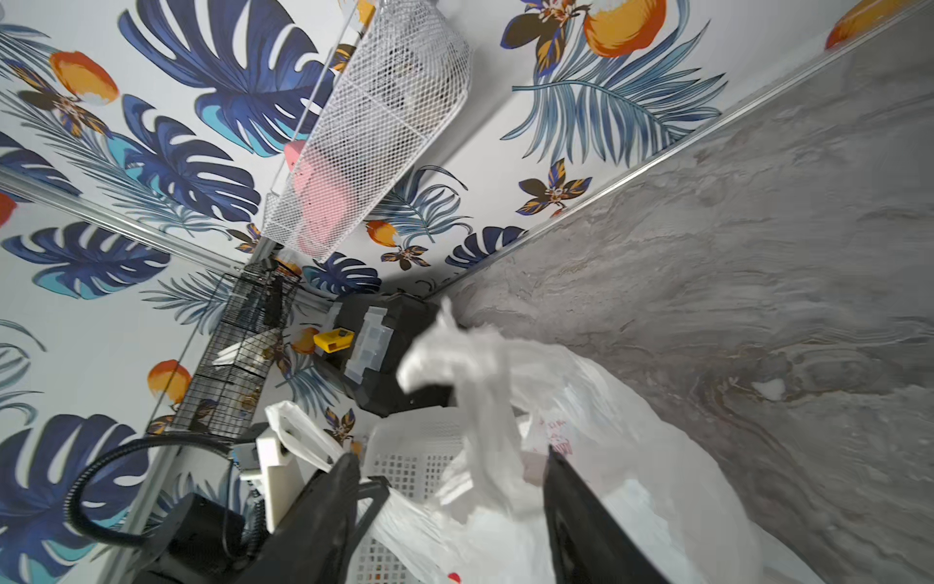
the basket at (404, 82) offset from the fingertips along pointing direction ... 14.4 in
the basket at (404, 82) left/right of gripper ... Left
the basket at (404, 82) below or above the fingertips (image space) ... Above
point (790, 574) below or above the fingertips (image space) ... Below
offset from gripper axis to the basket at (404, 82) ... Left 2.3 in / up 4.5 in
